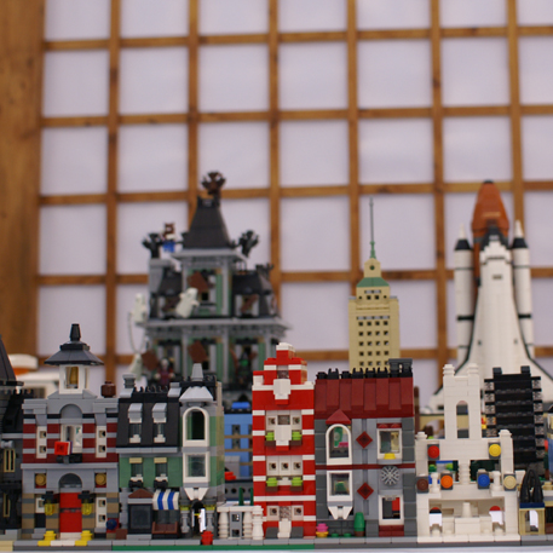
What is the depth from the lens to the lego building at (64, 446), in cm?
75.2
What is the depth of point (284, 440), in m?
0.724
